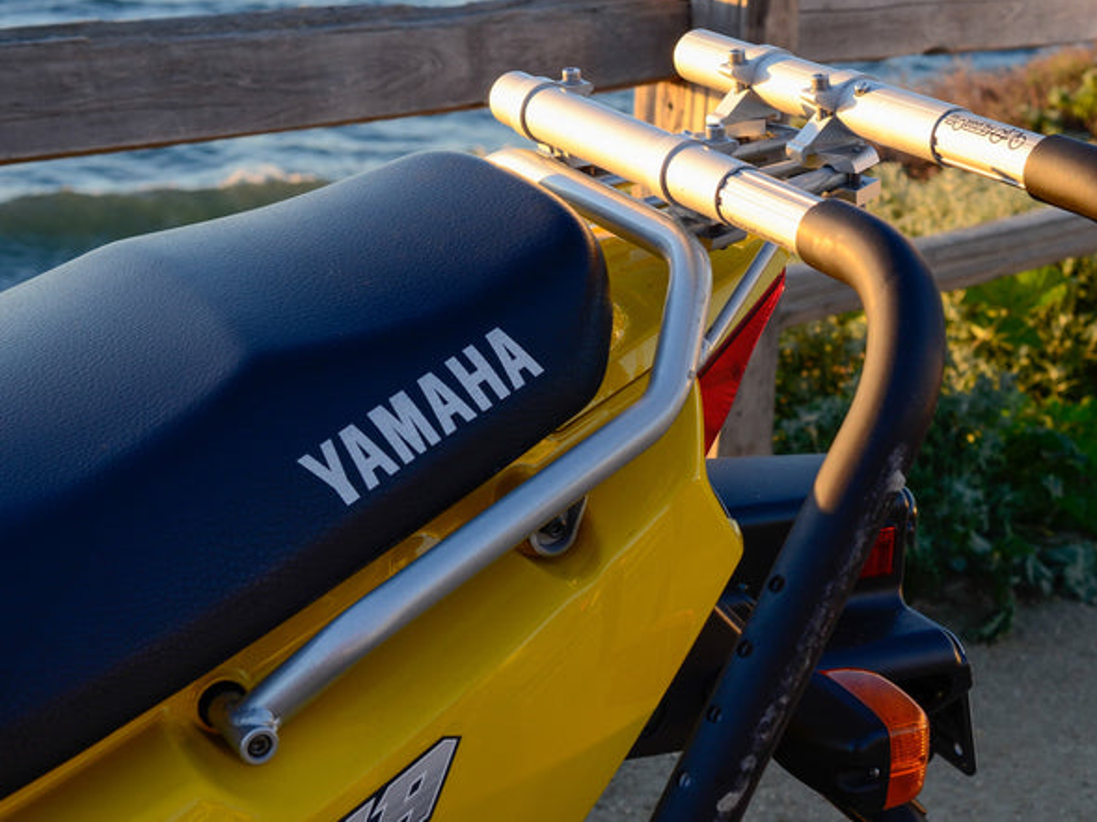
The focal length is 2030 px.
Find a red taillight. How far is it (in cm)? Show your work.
Location: (732, 364)
Edge pixels: (704, 450), (779, 276)
Size in pixels = √((779 − 704)² + (450 − 276)²) = 189 px
Physical size ≈ 13.2 cm
Distance = focal length × physical size / size in pixels = 2030 × 13.2 / 189 = 141.8 cm
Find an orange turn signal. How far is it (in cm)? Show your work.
Location: (896, 727)
Edge pixels: (865, 671), (920, 789)
Size in pixels = √((920 − 865)² + (789 − 671)²) = 130 px
Physical size ≈ 8.9 cm
Distance = focal length × physical size / size in pixels = 2030 × 8.9 / 130 = 139.0 cm
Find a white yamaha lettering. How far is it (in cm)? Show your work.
Location: (421, 416)
Edge pixels: (321, 479), (524, 349)
Size in pixels = √((524 − 321)² + (479 − 349)²) = 241 px
Physical size ≈ 13.8 cm
Distance = focal length × physical size / size in pixels = 2030 × 13.8 / 241 = 116.2 cm
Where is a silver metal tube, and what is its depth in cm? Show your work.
Location: (514, 506)
Edge pixels: (257, 763), (699, 248)
Size in pixels = √((699 − 257)² + (763 − 248)²) = 679 px
Physical size ≈ 38.4 cm
Distance = focal length × physical size / size in pixels = 2030 × 38.4 / 679 = 114.8 cm
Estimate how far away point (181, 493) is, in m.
1.09
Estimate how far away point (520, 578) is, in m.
1.22
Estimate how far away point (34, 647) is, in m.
1.05
